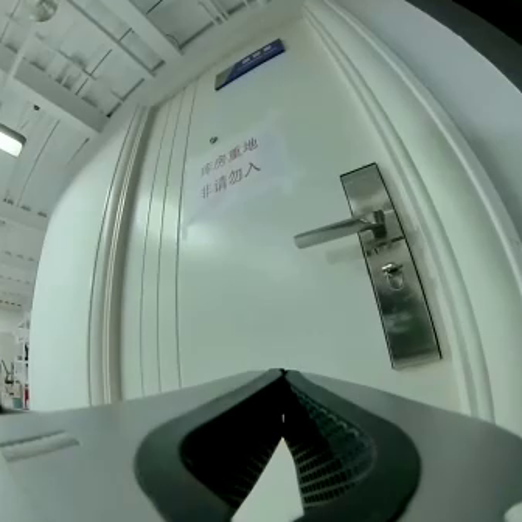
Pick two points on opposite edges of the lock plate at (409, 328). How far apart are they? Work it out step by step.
Actual size ≈ 7.0 cm
Edges: (368, 272), (413, 259)
Size in pixels = √((413 - 368)² + (272 - 259)²) = 47 px
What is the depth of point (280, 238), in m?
0.449
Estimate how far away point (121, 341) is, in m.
0.601
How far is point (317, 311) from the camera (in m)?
0.379
